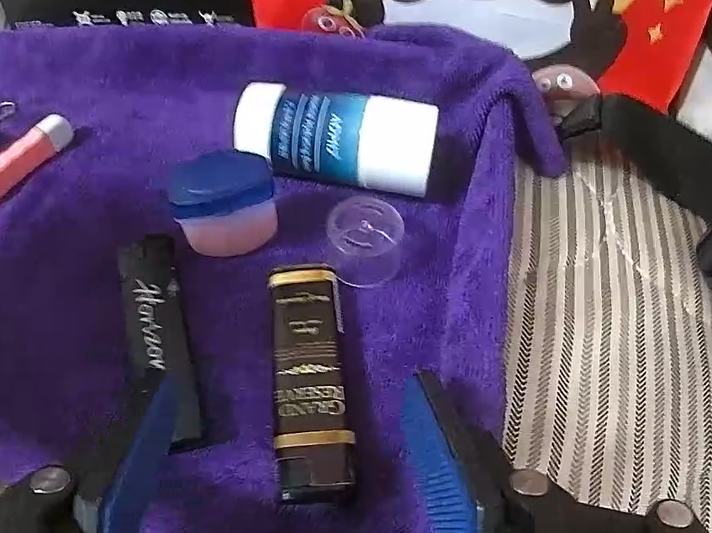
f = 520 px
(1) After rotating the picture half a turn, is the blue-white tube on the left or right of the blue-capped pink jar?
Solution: left
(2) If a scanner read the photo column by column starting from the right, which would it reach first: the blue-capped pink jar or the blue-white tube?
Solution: the blue-white tube
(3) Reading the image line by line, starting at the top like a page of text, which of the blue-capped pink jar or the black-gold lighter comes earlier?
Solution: the blue-capped pink jar
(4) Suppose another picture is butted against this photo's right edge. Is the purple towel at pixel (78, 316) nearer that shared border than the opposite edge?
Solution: no
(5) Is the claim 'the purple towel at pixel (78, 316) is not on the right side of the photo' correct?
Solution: yes
